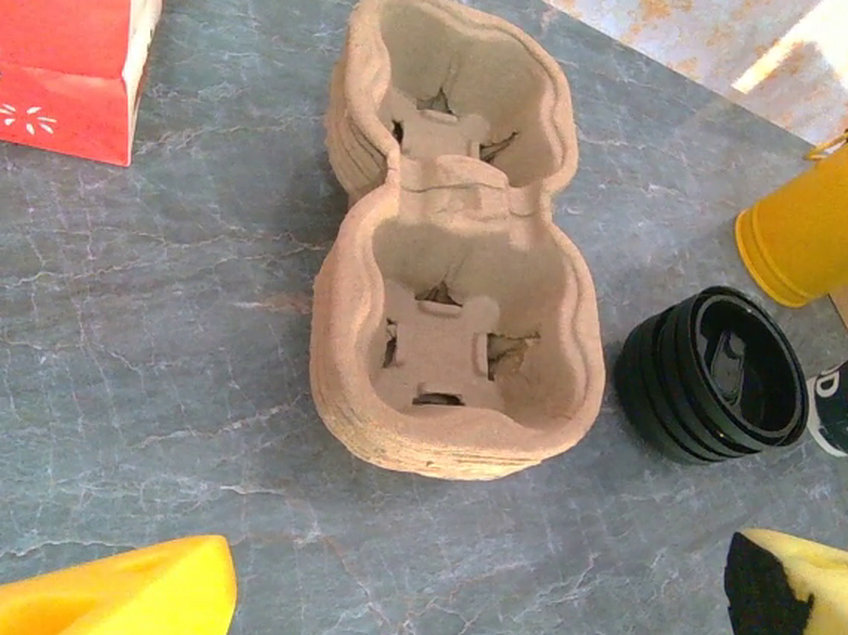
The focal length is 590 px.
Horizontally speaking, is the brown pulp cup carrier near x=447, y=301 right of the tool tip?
nope
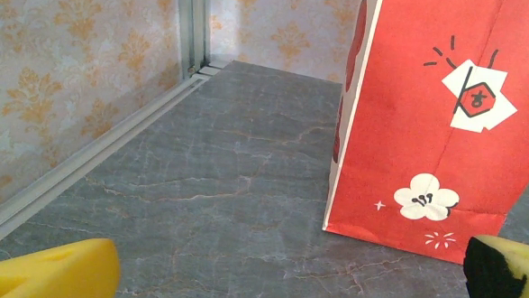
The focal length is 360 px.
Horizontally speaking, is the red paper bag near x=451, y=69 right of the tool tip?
yep
